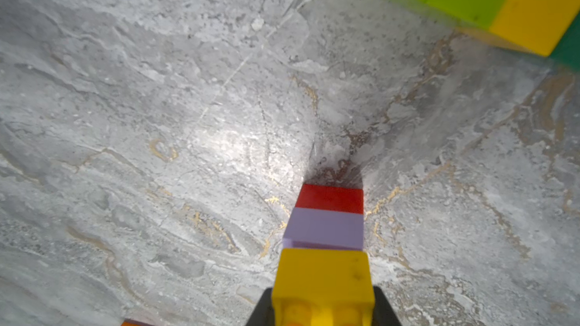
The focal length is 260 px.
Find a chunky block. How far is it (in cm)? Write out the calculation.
Location: (322, 292)
Edges: (274, 309), (371, 313)
Size in the image = √((371 − 274)² + (313 − 309)²) = 97 px
True size ≈ 3.0 cm
Distance = focal length × true size / size in the image = 260 × 3.0 / 97 = 8.0 cm
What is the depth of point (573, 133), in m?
0.112
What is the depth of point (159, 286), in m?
0.170
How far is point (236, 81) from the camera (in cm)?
11.1
